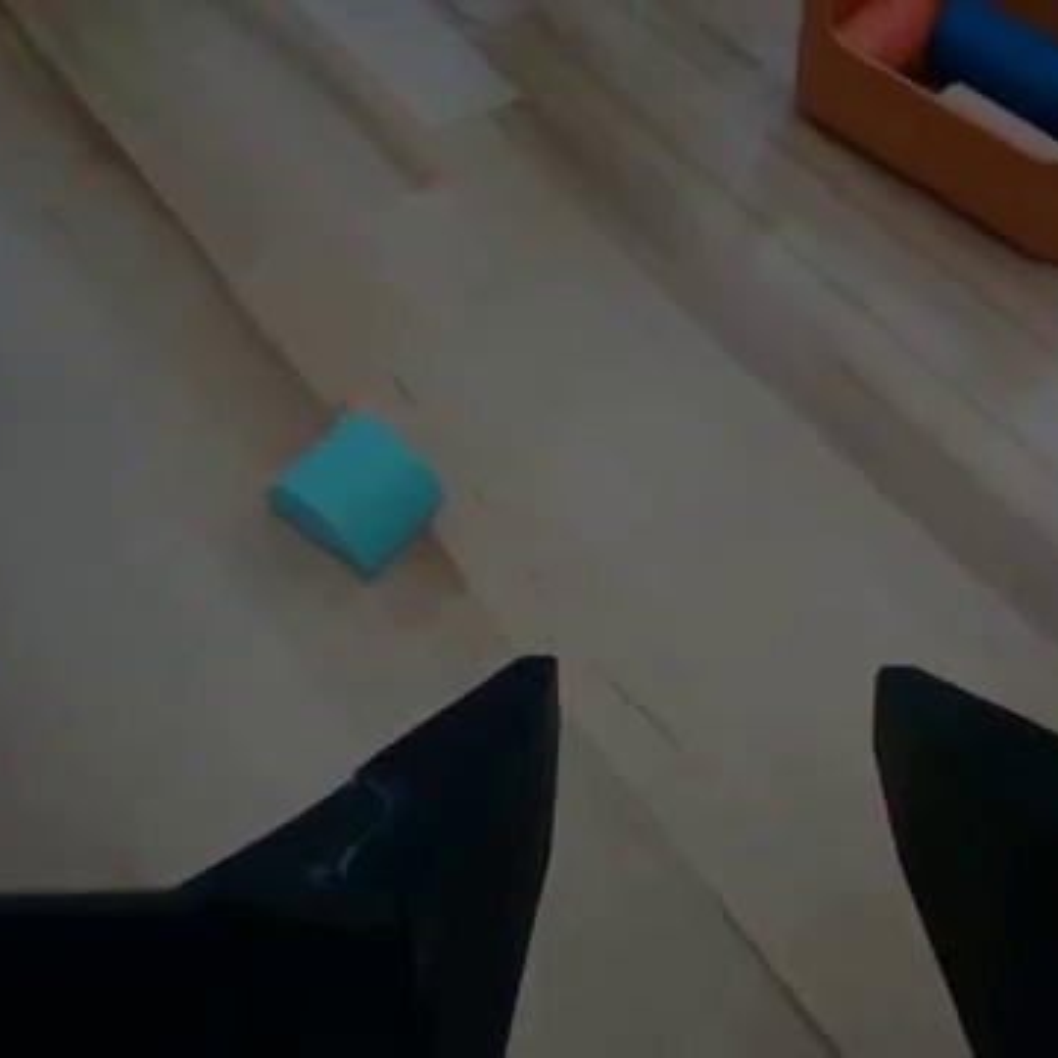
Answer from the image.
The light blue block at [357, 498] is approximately 32 mm in width.
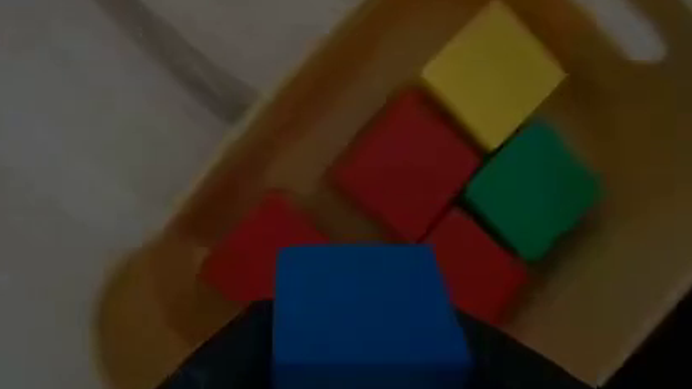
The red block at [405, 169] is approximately 31 mm in width.
